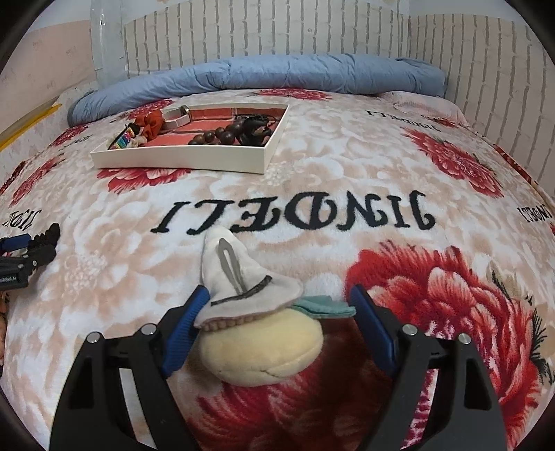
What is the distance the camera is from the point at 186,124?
396mm

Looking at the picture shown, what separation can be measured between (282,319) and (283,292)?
0.013 meters

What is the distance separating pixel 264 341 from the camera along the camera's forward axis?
7.6cm

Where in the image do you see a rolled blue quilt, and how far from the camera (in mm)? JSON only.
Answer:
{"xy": [260, 76], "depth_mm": 700}

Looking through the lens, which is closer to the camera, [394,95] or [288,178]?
[288,178]

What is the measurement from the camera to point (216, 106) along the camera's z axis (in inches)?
16.10

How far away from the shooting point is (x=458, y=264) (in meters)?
0.139

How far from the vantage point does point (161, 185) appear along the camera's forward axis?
0.231m

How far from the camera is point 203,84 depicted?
0.711 meters

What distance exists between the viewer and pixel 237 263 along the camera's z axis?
0.133 metres

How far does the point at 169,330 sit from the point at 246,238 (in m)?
0.107

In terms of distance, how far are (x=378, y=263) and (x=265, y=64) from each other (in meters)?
0.913

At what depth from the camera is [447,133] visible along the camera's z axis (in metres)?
0.493

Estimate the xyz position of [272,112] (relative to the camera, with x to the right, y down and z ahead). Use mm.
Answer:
(-12, -241, 404)

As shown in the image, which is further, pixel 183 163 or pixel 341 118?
pixel 341 118

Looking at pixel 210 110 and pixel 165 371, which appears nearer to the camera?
pixel 165 371

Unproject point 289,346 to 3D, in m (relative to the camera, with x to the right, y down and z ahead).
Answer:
(0.004, 0.047, 0.075)

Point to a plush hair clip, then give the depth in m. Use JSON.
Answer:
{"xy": [253, 312], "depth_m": 0.083}

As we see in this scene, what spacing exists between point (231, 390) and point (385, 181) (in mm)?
252
